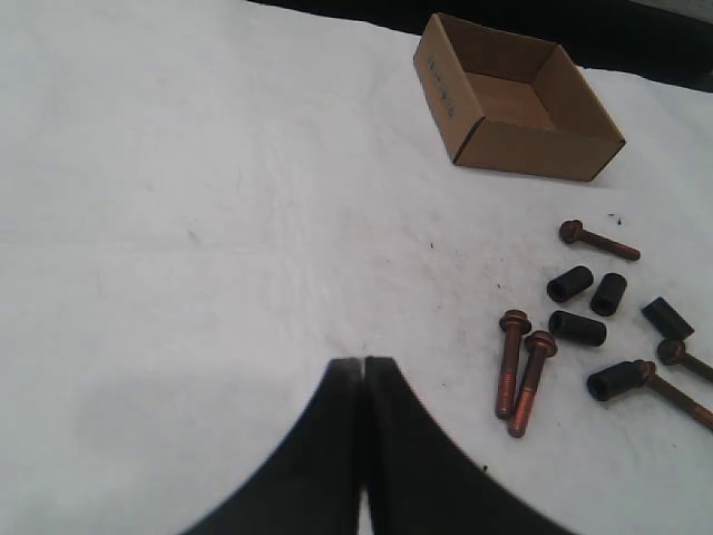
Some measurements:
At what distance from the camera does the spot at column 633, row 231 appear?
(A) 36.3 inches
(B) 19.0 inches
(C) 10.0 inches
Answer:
B
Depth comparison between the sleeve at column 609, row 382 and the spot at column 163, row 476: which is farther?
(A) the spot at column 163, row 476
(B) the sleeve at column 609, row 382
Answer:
B
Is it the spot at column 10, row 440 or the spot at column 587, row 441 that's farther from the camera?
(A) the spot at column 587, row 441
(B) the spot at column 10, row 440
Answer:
A
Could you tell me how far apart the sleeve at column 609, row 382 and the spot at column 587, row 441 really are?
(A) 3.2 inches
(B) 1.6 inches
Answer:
B
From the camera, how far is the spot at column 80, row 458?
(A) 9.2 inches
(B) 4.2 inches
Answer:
A
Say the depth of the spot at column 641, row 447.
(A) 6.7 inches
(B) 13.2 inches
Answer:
B
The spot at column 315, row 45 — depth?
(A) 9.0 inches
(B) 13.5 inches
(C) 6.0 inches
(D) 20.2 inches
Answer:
D
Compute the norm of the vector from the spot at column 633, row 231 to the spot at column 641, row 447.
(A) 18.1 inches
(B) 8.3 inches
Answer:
B
